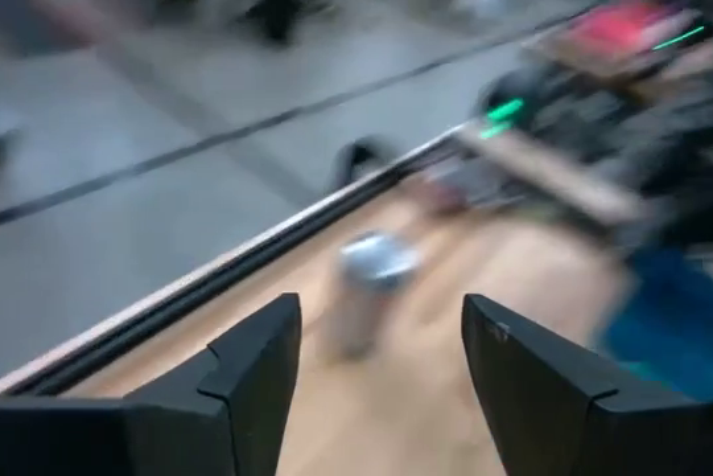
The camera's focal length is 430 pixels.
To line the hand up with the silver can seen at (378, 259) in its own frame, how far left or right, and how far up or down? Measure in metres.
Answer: right by 0.015, down by 0.084
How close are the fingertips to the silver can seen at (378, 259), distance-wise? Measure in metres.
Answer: 0.256
